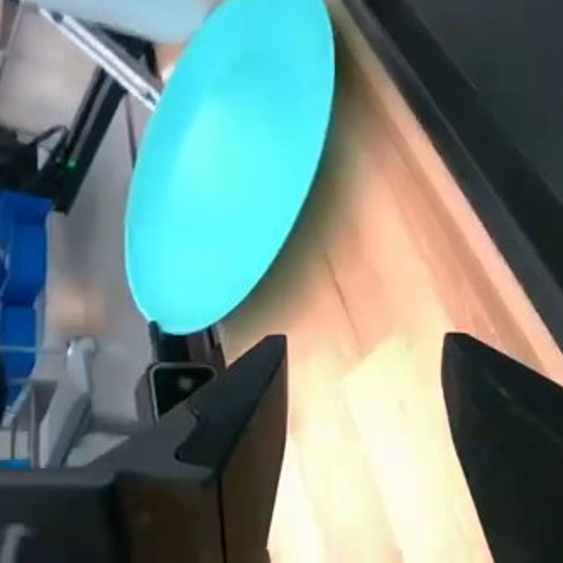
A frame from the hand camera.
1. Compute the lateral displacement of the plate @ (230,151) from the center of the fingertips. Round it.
7 cm left
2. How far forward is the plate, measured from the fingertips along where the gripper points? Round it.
30 cm
